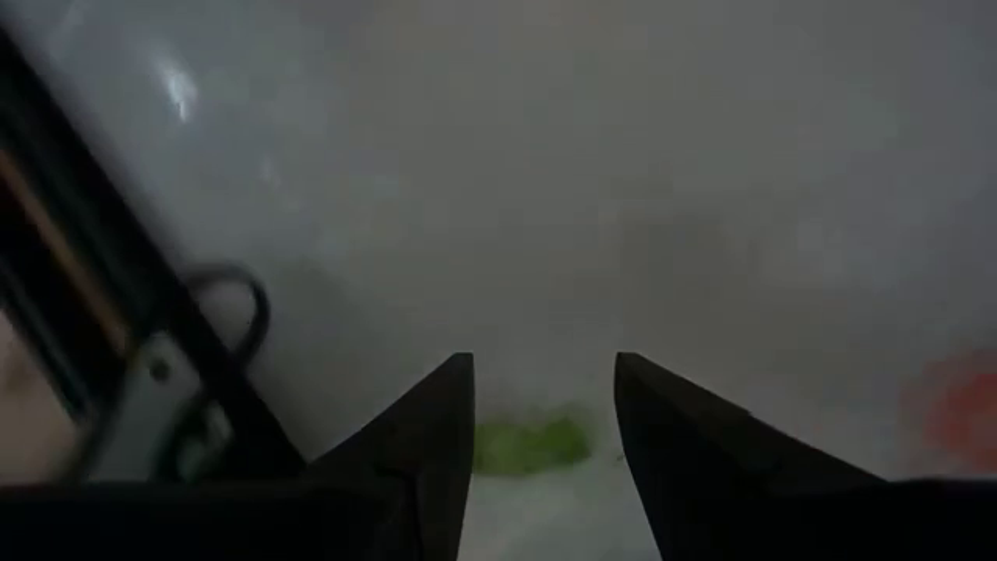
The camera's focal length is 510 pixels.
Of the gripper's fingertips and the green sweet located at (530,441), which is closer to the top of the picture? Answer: the gripper's fingertips
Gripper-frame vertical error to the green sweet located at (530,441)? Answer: down 56 mm
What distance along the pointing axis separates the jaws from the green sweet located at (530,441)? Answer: 50 mm
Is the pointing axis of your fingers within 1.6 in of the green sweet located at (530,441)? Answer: nope
